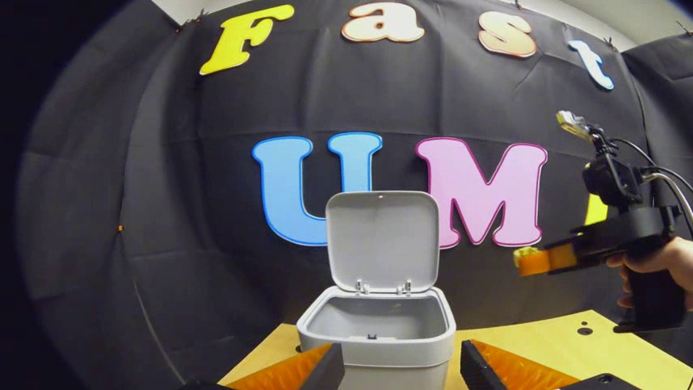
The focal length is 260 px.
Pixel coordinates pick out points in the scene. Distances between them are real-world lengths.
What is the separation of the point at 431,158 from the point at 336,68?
0.384m

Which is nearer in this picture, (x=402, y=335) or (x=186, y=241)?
(x=402, y=335)

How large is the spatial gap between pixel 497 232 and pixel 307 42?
2.694 ft

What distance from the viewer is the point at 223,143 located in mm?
695

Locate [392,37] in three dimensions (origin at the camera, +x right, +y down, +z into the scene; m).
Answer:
(0.098, -0.515, 0.602)

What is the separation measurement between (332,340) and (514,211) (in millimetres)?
566

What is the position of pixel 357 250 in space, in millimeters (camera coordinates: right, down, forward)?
(18, 111, 446)

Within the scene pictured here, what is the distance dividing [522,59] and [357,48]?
48.0cm

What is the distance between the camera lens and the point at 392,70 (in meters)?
0.606

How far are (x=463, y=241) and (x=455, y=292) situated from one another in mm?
176

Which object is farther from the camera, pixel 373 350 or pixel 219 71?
pixel 219 71

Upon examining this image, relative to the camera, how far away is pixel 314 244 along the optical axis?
0.665 meters

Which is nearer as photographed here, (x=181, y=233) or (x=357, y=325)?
(x=357, y=325)

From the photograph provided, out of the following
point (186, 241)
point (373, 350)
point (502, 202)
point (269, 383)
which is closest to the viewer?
point (269, 383)

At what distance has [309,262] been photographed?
2.228 feet

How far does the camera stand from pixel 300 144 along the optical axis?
0.648 metres

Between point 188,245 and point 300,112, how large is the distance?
0.577 m

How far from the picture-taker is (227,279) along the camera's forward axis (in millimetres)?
743

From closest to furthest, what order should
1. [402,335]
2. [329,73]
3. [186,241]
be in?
1. [402,335]
2. [329,73]
3. [186,241]

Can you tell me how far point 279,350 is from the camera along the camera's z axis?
0.603 m

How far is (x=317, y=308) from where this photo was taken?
0.360 m

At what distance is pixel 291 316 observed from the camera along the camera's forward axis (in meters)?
0.717

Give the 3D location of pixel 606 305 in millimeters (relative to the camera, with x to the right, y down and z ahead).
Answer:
(942, 445, 494)
